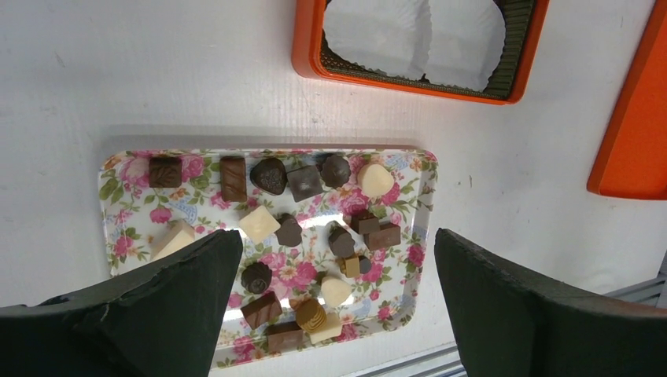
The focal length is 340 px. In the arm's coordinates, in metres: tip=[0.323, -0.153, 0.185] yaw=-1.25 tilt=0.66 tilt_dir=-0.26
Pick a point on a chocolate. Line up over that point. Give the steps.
Chocolate: pixel (267, 173)
Spot straight below the gripper: (263, 156)
Gap right in the image: about 0.001 m
Gap up in the image: about -0.012 m
Image right, in the arm's axes = (cos(yaw), sin(yaw)) = (cos(-1.25), sin(-1.25)) = (0.315, -0.949)
Image up, in the arm's axes = (-sin(yaw), cos(yaw)) = (0.949, 0.315)
Move = gap right * image right + gap up * image up = 0.001 * (0.315, -0.949) + (-0.012) * (0.949, 0.315) = (-0.011, -0.005) m
Goal = tip + move = (0.323, -0.153) + (-0.011, -0.005) = (0.312, -0.158) m
Length of the move = sqrt((-0.011)^2 + (-0.005)^2) = 0.012 m
Lined up before the move (within 0.02 m)? 0.012 < 0.02, so yes
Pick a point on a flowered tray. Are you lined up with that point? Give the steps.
Flowered tray: pixel (140, 208)
Spot straight below the gripper: (263, 156)
Gap right in the image: about -0.099 m
Gap up in the image: about -0.036 m
Image right, in the arm's axes = (cos(yaw), sin(yaw)) = (cos(-1.25), sin(-1.25)) = (0.315, -0.949)
Image up, in the arm's axes = (-sin(yaw), cos(yaw)) = (0.949, 0.315)
Move = gap right * image right + gap up * image up = -0.099 * (0.315, -0.949) + (-0.036) * (0.949, 0.315) = (-0.065, 0.083) m
Goal = tip + move = (0.323, -0.153) + (-0.065, 0.083) = (0.258, -0.070) m
Length of the move = sqrt((-0.065)^2 + 0.083^2) = 0.105 m
Lined up (within 0.02 m)? 0.105 >= 0.02, so no
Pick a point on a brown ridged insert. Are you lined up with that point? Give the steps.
Brown ridged insert: pixel (517, 17)
Spot straight below the gripper: (263, 156)
Gap right in the image: about 0.230 m
Gap up in the image: about 0.115 m
Image right, in the arm's axes = (cos(yaw), sin(yaw)) = (cos(-1.25), sin(-1.25)) = (0.315, -0.949)
Image up, in the arm's axes = (-sin(yaw), cos(yaw)) = (0.949, 0.315)
Move = gap right * image right + gap up * image up = 0.230 * (0.315, -0.949) + 0.115 * (0.949, 0.315) = (0.182, -0.182) m
Goal = tip + move = (0.323, -0.153) + (0.182, -0.182) = (0.505, -0.335) m
Length of the move = sqrt(0.182^2 + (-0.182)^2) = 0.257 m
Lined up (within 0.02 m)? 0.257 >= 0.02, so no
